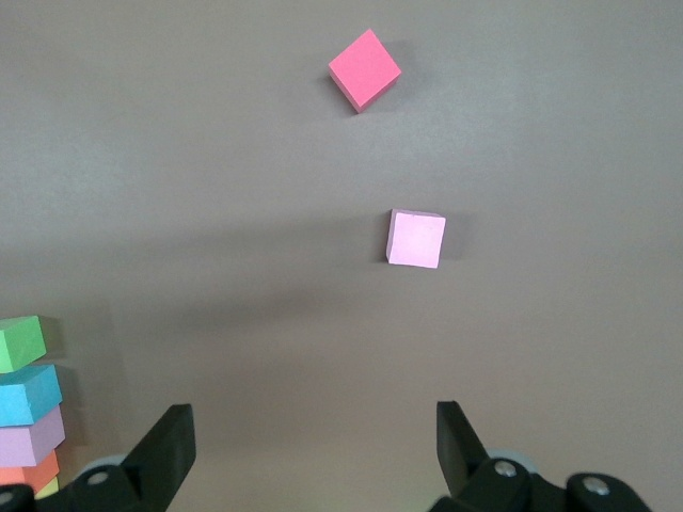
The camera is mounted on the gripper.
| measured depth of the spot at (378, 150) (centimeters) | 53.1 |
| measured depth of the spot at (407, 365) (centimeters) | 59.4 |
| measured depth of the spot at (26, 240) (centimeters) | 57.3 |
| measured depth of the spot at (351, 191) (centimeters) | 54.3 |
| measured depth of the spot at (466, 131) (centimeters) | 52.2 |
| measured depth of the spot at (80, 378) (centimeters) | 61.8 |
